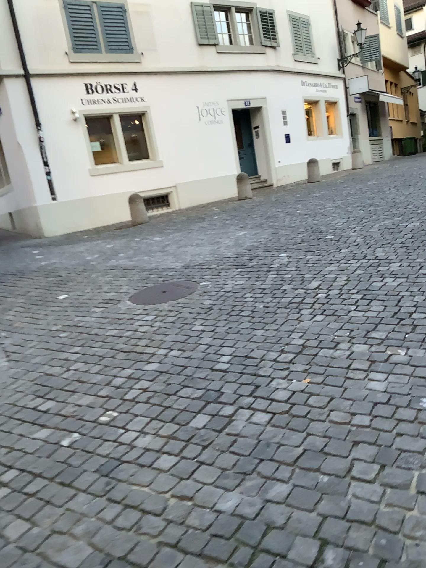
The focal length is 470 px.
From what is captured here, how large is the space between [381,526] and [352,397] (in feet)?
2.79

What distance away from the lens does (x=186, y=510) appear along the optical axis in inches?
73.9

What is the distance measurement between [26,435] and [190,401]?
0.96 meters

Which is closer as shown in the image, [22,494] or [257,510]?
[257,510]

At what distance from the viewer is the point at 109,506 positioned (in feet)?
6.53

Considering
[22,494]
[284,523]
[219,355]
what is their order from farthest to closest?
[219,355] > [22,494] > [284,523]

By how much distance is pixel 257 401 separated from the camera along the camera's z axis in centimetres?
255

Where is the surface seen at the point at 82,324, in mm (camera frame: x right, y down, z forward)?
(-1223, 435, 4461)

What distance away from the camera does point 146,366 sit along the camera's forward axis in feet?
10.9

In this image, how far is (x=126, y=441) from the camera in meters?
2.43

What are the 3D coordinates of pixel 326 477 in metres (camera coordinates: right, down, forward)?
(0.46, 0.80, 1.90)

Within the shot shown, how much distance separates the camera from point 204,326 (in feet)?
12.5

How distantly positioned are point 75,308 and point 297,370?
115 inches

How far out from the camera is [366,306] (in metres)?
3.54

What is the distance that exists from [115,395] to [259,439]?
3.62ft

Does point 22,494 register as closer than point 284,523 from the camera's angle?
No

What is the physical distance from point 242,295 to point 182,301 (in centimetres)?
59

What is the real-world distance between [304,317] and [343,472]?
1741mm

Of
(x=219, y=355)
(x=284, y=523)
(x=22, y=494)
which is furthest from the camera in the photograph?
(x=219, y=355)

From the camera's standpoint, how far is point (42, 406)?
301 centimetres

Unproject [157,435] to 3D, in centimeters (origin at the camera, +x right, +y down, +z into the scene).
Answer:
(-28, 81, 243)

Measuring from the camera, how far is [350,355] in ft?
9.39
